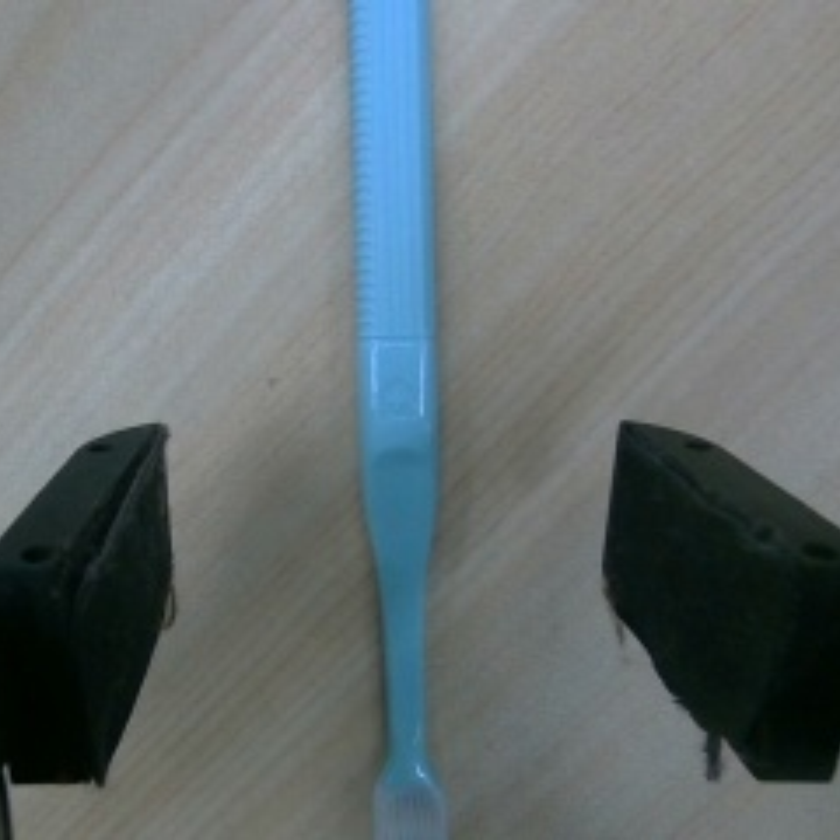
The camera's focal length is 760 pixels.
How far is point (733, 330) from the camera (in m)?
0.124
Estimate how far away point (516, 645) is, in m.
0.132
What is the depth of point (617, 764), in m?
0.133
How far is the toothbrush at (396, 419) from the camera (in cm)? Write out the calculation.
Actual span ≈ 1.2 cm
Endpoints: (363, 420), (436, 419)
Span in the image = √((436 - 363)² + (420 - 419)²) = 73 px
Depth = focal length × actual span / span in the image = 760 × 1.2 / 73 = 12.5 cm
